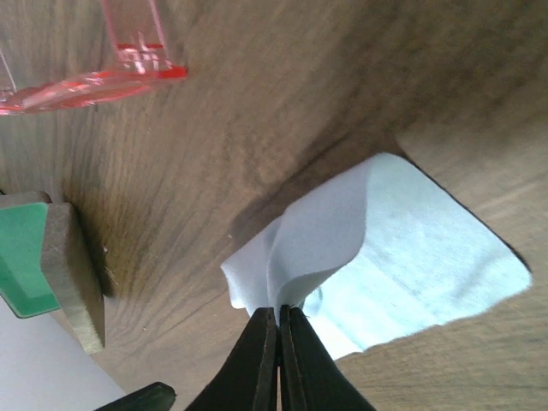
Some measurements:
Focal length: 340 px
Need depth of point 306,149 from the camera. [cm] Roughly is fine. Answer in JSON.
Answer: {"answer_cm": 12}
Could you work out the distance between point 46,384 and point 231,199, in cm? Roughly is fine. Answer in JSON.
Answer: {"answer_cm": 80}
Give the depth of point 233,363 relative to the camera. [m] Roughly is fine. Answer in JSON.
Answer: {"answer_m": 0.06}
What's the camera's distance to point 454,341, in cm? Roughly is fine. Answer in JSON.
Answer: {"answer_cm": 13}
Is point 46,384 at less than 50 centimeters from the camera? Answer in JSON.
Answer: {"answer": false}
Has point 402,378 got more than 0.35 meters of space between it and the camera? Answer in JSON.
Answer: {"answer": false}
